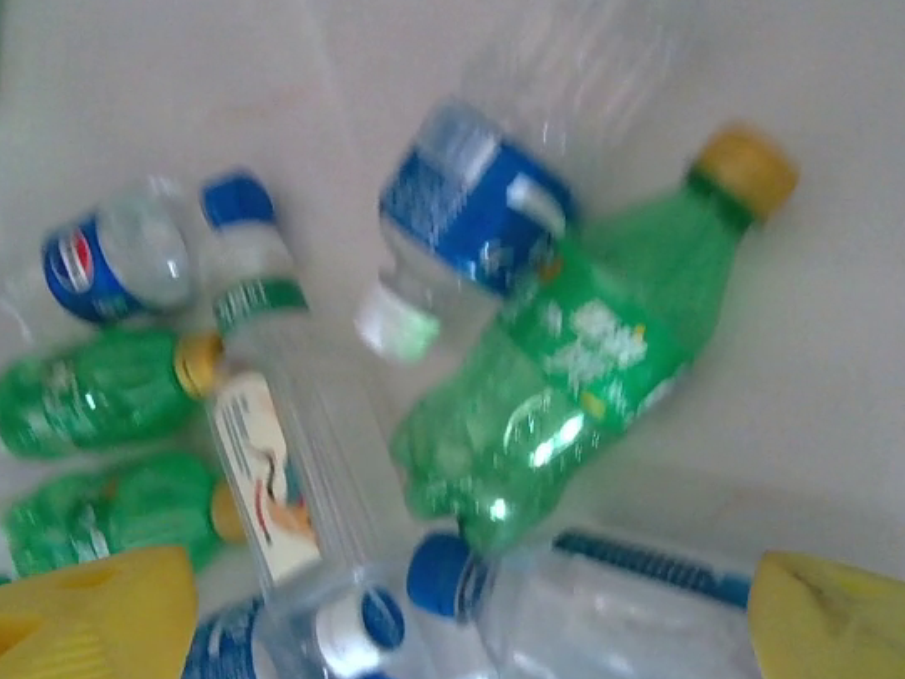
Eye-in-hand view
The green bottle near 584,350 is roughly 52 mm across.
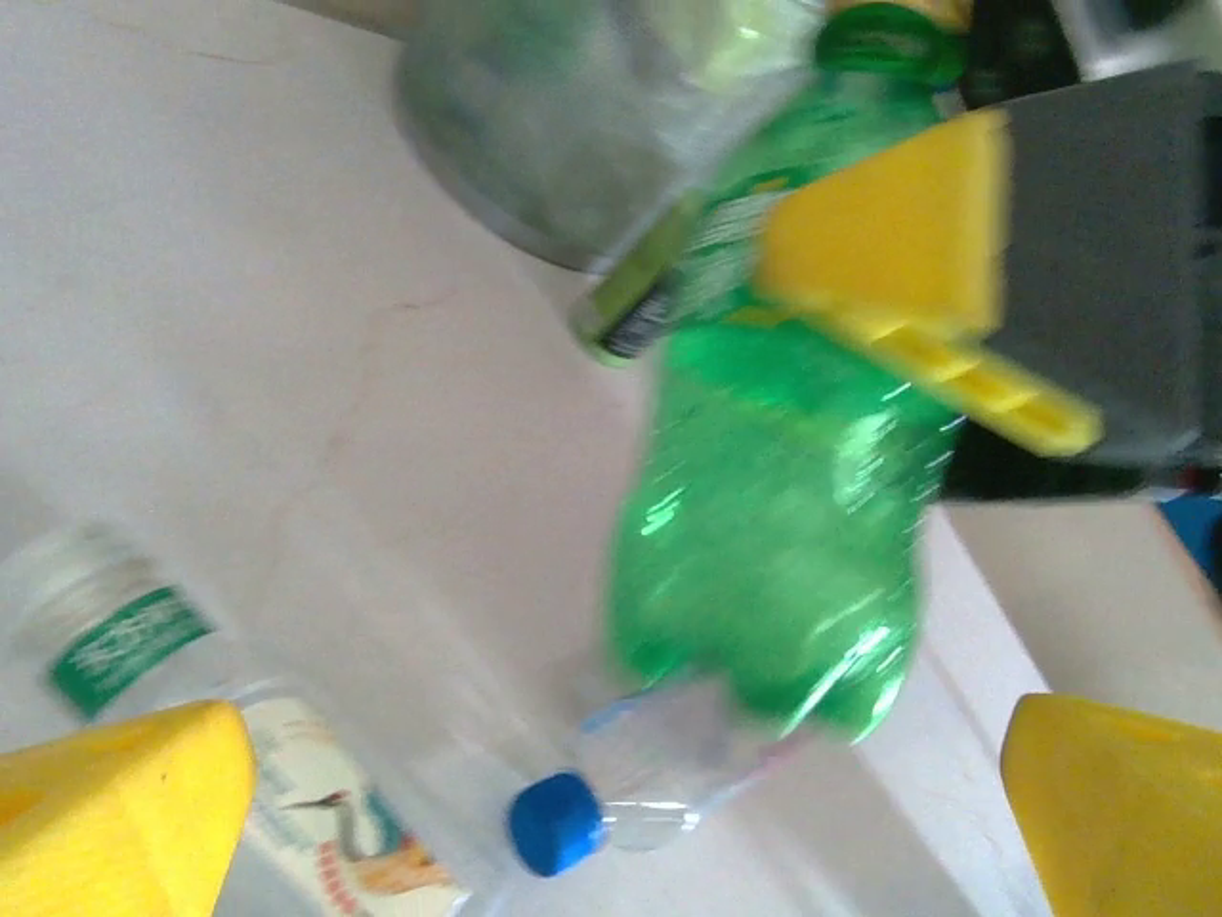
The green label near 117,650 is roughly 17 mm across.
